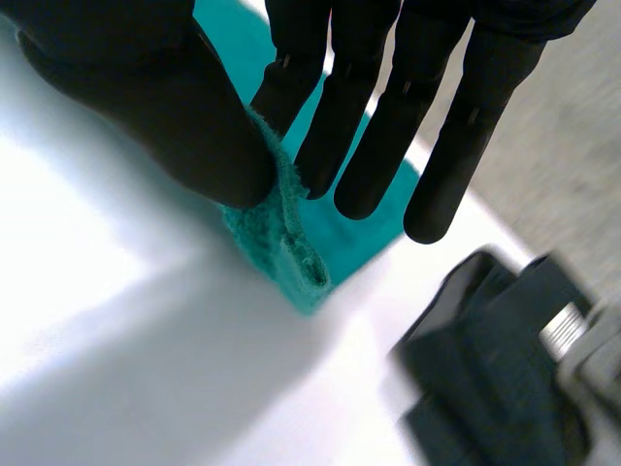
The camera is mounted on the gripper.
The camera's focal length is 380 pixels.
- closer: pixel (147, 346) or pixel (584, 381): pixel (147, 346)
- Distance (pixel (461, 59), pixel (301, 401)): 53 centimetres
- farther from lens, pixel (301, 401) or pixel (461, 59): pixel (461, 59)
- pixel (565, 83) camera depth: 48 centimetres
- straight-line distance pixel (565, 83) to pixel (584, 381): 41 centimetres
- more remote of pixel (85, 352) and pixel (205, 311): pixel (205, 311)
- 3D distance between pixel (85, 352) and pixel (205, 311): 5 centimetres
